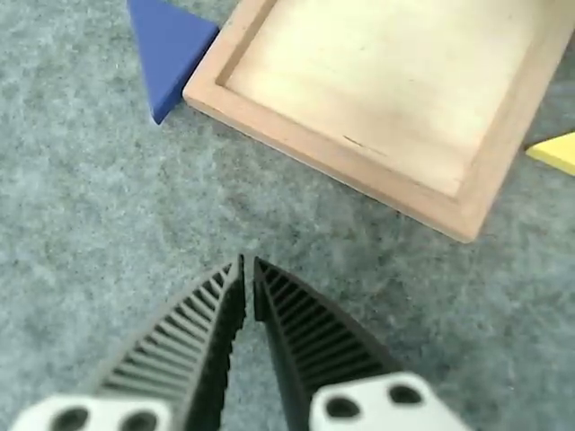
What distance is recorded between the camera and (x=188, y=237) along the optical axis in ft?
0.54

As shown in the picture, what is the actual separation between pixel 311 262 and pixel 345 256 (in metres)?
0.01

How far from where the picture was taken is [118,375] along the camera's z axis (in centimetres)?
8.5

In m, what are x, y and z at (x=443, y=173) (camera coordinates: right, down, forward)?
(0.062, -0.016, 0.154)

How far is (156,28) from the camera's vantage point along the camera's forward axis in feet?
0.59

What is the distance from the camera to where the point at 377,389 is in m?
0.08

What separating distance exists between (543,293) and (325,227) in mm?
80

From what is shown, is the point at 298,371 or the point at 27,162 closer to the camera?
the point at 298,371

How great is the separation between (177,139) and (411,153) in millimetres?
97

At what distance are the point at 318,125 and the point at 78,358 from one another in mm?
131

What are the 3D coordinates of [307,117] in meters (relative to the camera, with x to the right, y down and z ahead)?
(0.011, -0.041, 0.166)

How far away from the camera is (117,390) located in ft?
0.27

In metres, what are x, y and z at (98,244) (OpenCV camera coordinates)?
(-0.075, 0.012, 0.168)

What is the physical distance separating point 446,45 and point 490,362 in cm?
12.4

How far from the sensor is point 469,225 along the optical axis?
147mm

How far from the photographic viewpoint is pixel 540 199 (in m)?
0.15

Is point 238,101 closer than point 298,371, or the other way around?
point 298,371

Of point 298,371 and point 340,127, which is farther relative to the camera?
point 340,127

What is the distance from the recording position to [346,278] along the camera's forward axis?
0.15 metres

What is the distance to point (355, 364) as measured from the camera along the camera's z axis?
0.287 ft

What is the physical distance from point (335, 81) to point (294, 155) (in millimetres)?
36
